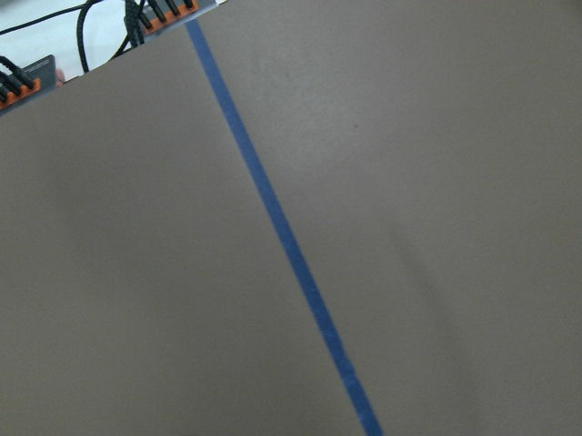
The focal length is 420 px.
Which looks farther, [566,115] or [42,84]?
[42,84]

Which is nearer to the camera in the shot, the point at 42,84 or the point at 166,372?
the point at 166,372

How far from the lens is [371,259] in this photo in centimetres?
28.0

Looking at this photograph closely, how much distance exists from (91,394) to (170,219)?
5.05 inches

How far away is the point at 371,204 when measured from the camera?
28.7cm

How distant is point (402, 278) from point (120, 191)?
8.24 inches

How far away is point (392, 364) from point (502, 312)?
7.7cm

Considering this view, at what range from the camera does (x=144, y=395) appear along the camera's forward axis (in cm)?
27.8

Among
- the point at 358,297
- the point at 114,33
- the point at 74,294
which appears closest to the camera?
the point at 358,297

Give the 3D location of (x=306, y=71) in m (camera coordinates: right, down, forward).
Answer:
(0.011, -0.107, 0.311)

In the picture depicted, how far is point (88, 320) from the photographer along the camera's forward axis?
29.2 cm

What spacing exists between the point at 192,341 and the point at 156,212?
0.095 m

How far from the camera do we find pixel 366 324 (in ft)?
0.894

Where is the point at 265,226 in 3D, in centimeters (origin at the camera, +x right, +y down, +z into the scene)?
(-1.8, 0.7, 29.2)

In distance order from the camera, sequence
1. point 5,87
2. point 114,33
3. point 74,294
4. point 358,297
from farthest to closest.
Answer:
1. point 114,33
2. point 5,87
3. point 74,294
4. point 358,297

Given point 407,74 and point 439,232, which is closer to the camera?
point 439,232

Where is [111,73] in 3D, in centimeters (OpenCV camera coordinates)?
(-14.1, -11.2, 32.8)

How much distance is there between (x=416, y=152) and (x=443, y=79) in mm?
57

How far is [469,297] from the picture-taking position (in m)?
0.269

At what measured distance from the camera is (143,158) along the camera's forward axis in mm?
311

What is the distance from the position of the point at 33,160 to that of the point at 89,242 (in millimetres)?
83

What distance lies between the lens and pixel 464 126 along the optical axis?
291 millimetres

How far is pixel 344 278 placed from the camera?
28.0 cm
